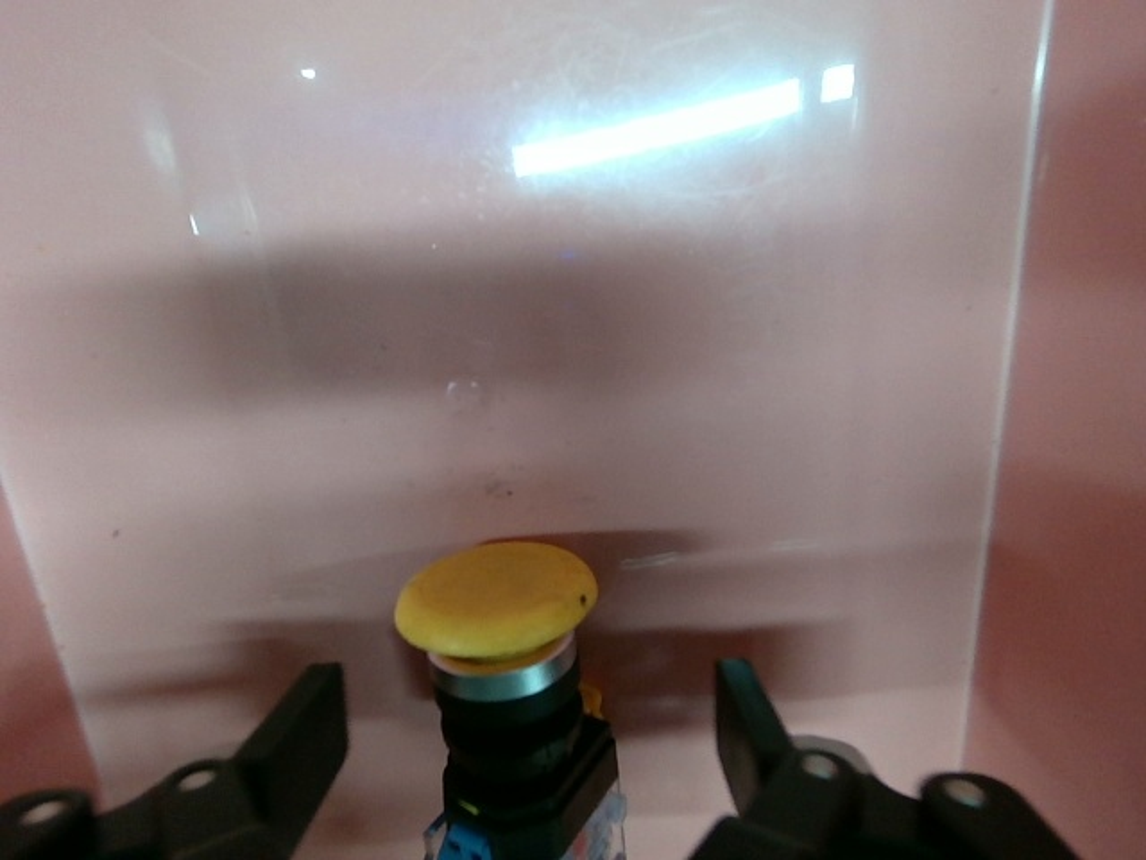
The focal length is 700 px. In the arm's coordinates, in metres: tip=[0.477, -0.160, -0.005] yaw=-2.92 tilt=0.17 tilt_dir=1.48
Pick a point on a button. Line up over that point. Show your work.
Button: at (511, 717)
Where the gripper would land: (531, 685)
Error right in the image ≈ -0.001 m
Error up in the image ≈ 0.015 m, after correcting for the viewing angle (in raw pixels, the point is below the landing spot)
Image right, in the arm's axes = (cos(yaw), sin(yaw)) = (cos(-2.92), sin(-2.92)) = (-0.976, -0.220)
Image up, in the arm's axes = (-sin(yaw), cos(yaw)) = (0.220, -0.976)
Move = error right · image right + error up · image up = -0.001 · (-0.976, -0.220) + 0.015 · (0.220, -0.976) = (0.004, -0.014) m
Goal = tip + move = (0.477, -0.160) + (0.004, -0.014) = (0.481, -0.174) m
Length of the move = √(0.004² + (-0.014)²) = 0.015 m
Already lined up (within 0.02 m)? 0.015 < 0.02, so yes
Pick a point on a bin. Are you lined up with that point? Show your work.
Bin: at (806, 357)
Where the gripper would land: (531, 685)
Error right in the image ≈ 0.059 m
Error up in the image ≈ 0.078 m
Image right, in the arm's axes = (cos(yaw), sin(yaw)) = (cos(-2.92), sin(-2.92)) = (-0.976, -0.220)
Image up, in the arm's axes = (-sin(yaw), cos(yaw)) = (0.220, -0.976)
Move = error right · image right + error up · image up = 0.059 · (-0.976, -0.220) + 0.078 · (0.220, -0.976) = (-0.040, -0.089) m
Goal = tip + move = (0.477, -0.160) + (-0.040, -0.089) = (0.437, -0.249) m
Length of the move = √((-0.040)² + (-0.089)²) = 0.098 m
Lined up (within 0.02 m)? 0.098 ≥ 0.02, so no
